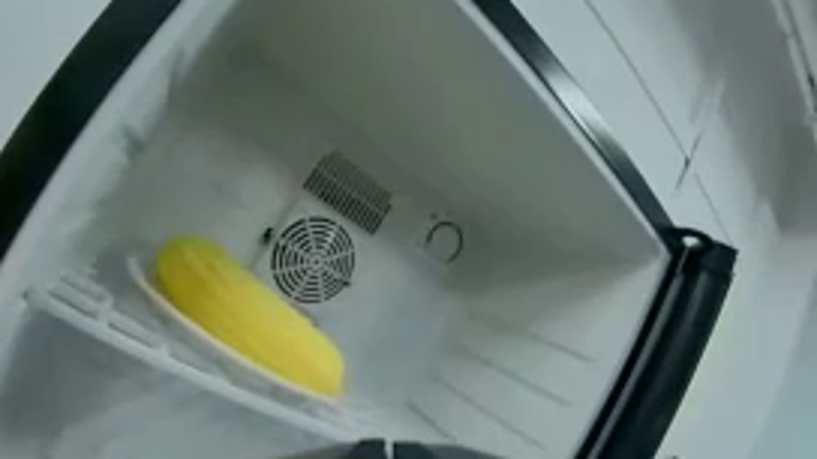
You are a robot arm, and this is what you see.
Determine the physical width of the fan grille at (313, 256). (Unit: inches) Round it. Spell it out.
three inches

Which one is farther, camera-wise: the fan grille at (313, 256) or the corn?
the fan grille

